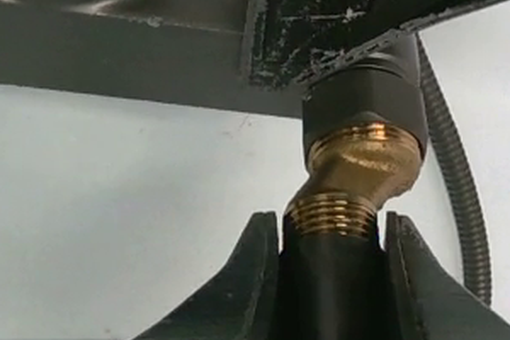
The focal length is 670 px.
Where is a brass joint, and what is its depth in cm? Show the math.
Position in the image: (362, 165)
Edges: (306, 164), (393, 197)
Apparent size = sqrt((393 - 306)^2 + (197 - 164)^2) = 93 px
Physical size ≈ 2.0 cm
Depth = focal length * physical size / apparent size = 670 * 2.0 / 93 = 14.4 cm
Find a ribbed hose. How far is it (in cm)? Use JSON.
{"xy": [446, 140], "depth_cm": 33.3}
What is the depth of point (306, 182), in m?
0.141
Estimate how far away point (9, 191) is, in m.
0.216
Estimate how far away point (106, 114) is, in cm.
23.6
